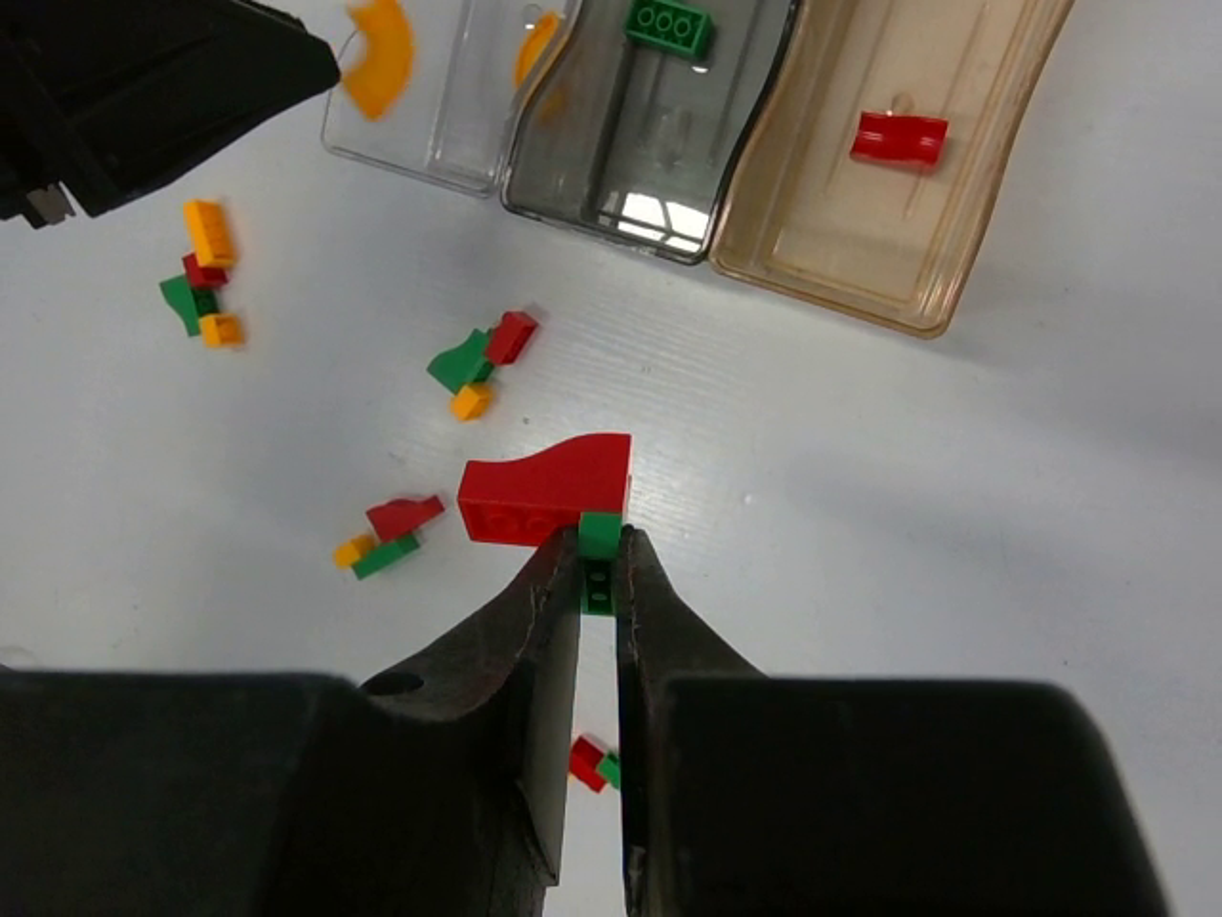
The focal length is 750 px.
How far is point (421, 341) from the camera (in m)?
0.36
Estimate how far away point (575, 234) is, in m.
0.33
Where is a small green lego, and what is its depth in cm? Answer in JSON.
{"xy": [455, 367], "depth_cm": 34.4}
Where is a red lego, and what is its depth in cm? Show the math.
Position in the image: (537, 495)
Edges: (462, 512), (626, 475)
Size in the image = sqrt((626 - 462)**2 + (512 - 475)**2) = 168 px
Physical size ~ 3.3 cm
Distance = focal length * physical size / size in the image = 750 * 3.3 / 168 = 14.7 cm
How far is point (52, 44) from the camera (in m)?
0.18
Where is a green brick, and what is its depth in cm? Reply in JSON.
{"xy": [676, 29], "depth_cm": 29.3}
